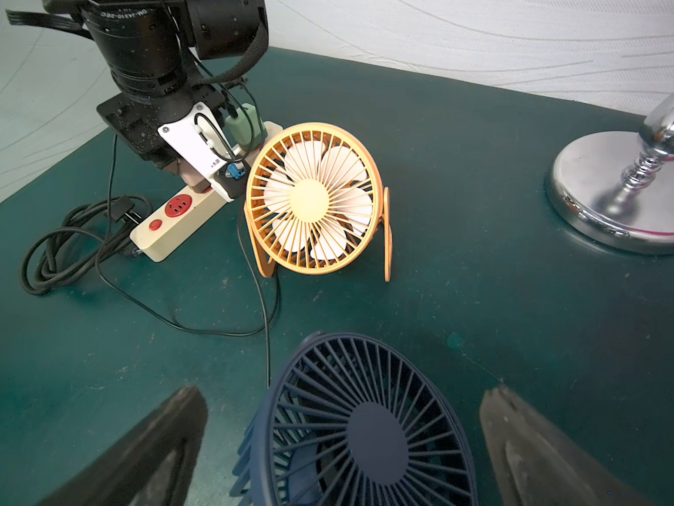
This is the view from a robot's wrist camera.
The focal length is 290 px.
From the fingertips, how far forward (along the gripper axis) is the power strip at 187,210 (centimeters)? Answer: Roughly 30.1 cm.
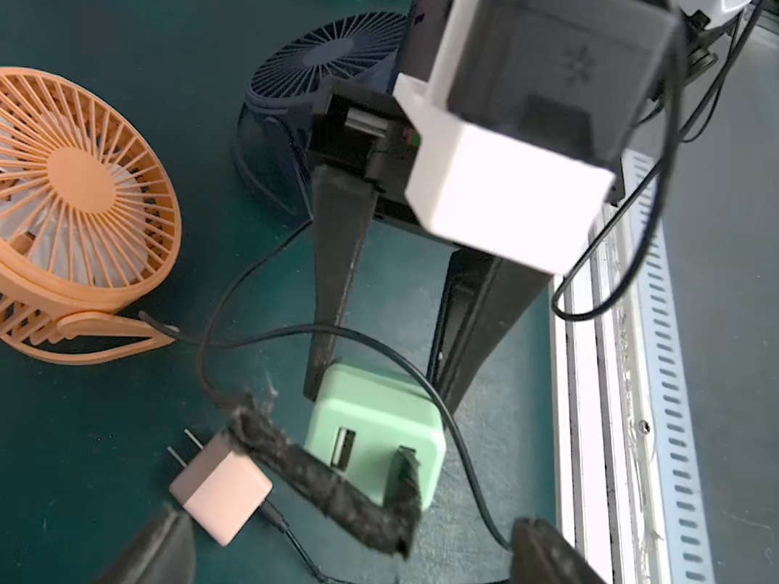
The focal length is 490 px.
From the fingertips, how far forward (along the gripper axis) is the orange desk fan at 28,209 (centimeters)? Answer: Roughly 15.2 cm.
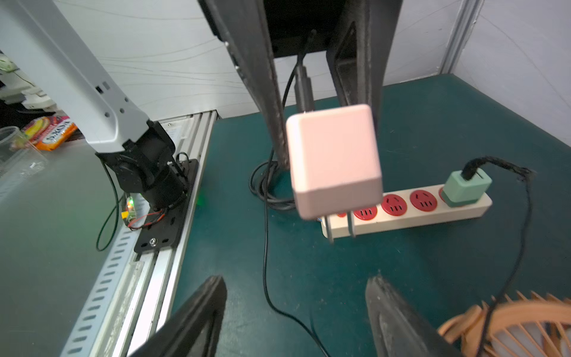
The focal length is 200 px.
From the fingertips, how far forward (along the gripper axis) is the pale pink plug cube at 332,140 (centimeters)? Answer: Roughly 1.2 cm.
